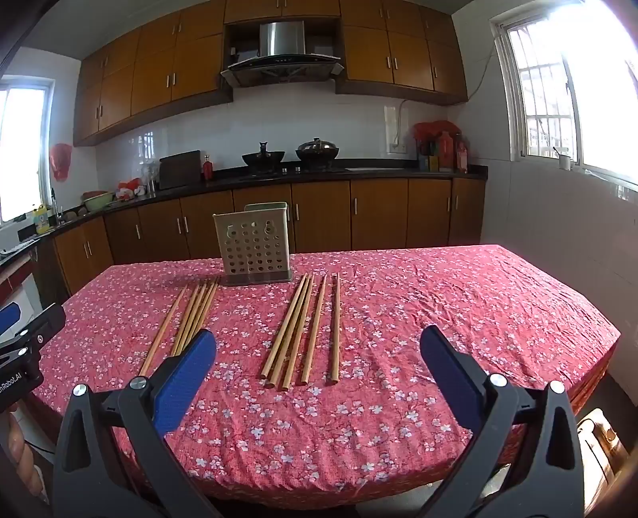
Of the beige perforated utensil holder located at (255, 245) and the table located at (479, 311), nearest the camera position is the table.
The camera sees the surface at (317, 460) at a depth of 157 mm.
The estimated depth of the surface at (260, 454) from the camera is 161 mm.
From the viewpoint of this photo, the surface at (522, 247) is 1317 mm away.
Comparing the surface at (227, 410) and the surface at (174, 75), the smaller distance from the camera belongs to the surface at (227, 410).
